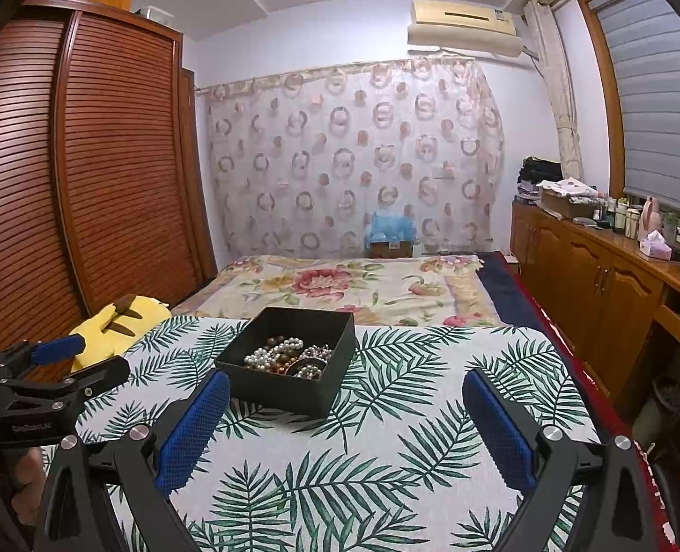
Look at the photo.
distance from camera to the spot at pixel [454, 459] (centimeters)? 20.3 centimeters
Camera distance of the spot at pixel [249, 250] (centimeters)? 236.0 centimeters
Estimate depth: the spot at pixel [258, 83]. Give it in centimeters. 184.7 centimeters
